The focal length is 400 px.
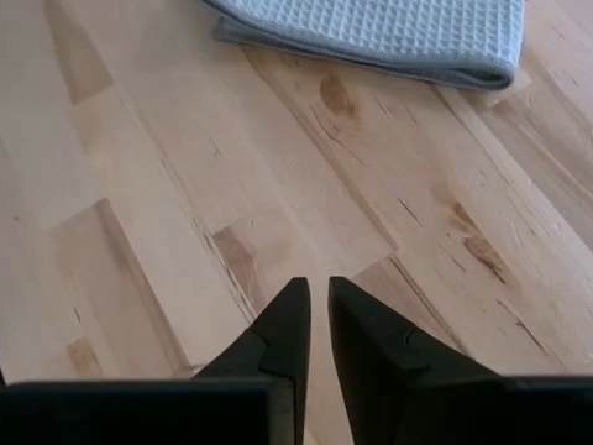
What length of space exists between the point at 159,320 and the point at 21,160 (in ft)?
0.468

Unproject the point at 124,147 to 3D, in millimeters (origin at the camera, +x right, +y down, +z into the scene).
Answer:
(-110, -47, 251)

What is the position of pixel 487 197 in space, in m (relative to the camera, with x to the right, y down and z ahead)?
(0.109, -0.014, 0.233)

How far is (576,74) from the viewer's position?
0.254 m

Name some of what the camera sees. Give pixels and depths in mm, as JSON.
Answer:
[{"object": "towel", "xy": [402, 30], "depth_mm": 254}]

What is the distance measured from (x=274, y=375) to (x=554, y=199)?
231mm

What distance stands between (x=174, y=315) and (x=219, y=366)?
0.563 feet

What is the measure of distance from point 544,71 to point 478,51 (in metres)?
0.051

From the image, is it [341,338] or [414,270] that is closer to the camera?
[341,338]

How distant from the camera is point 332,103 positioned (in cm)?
25.4

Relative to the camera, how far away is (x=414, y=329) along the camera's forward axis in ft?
0.246

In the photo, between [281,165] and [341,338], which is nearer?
[341,338]

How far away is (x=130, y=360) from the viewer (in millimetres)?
215

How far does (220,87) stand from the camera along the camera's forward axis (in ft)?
0.854

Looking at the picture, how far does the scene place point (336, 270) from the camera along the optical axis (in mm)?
225

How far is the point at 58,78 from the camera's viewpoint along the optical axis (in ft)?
0.879

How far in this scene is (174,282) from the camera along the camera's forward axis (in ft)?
0.741

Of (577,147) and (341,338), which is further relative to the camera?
(577,147)
